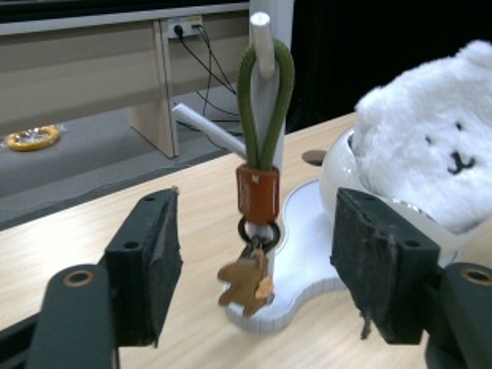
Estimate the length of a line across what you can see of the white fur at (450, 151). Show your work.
Physical size: about 12.2 cm
Edge pixels: (410, 71), (485, 219)
Apparent size = sqrt((485 - 410)^2 + (219 - 71)^2) = 166 px
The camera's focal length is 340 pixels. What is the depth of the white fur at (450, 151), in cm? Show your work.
Distance = focal length * physical size / apparent size = 340 * 12.2 / 166 = 25.0 cm
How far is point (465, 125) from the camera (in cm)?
26.1
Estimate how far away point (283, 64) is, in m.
0.150
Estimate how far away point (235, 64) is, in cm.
175.5
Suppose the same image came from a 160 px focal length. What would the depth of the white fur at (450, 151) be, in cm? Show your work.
Distance = focal length * physical size / apparent size = 160 * 12.2 / 166 = 11.8 cm
